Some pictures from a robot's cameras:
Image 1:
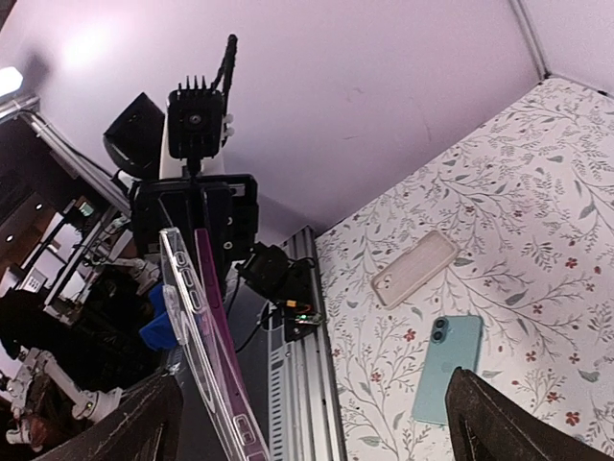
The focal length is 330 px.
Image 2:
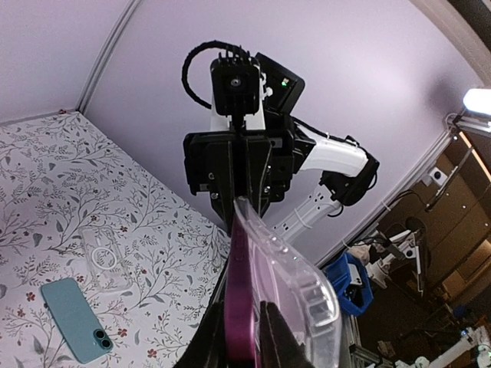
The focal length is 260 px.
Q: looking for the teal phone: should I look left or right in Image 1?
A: Right
